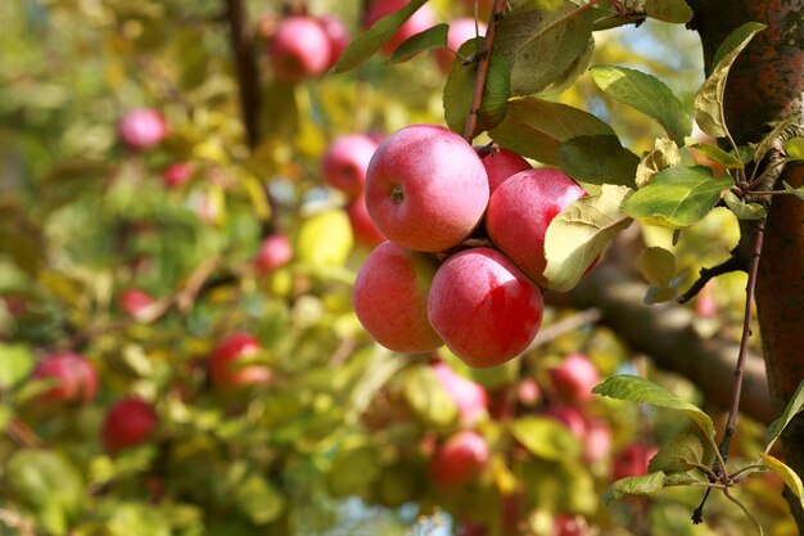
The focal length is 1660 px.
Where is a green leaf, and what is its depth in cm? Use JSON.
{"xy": [543, 127], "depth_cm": 94.5}
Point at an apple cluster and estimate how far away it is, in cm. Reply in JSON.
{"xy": [441, 228], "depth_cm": 90.1}
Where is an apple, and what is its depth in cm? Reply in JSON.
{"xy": [425, 188], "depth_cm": 89.5}
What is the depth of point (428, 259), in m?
0.953
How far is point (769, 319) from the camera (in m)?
0.941
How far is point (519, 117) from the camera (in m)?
0.947
